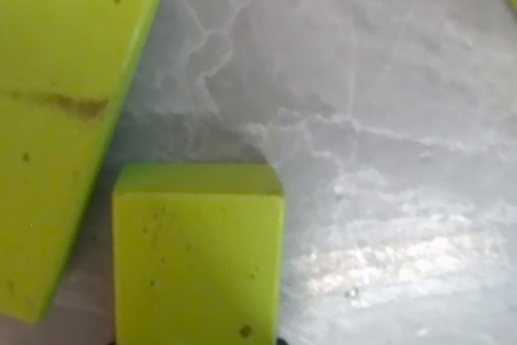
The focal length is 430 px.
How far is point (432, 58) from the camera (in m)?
0.081
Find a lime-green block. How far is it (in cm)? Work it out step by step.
Position in the image: (195, 215)
Endpoints: (117, 328), (276, 328)
Size in the image = 276 - 117 = 159 px
Real size ≈ 2.9 cm
Depth = focal length · real size / size in the image = 430 · 2.9 / 159 = 7.8 cm
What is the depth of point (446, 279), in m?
0.092
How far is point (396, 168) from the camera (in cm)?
8.6
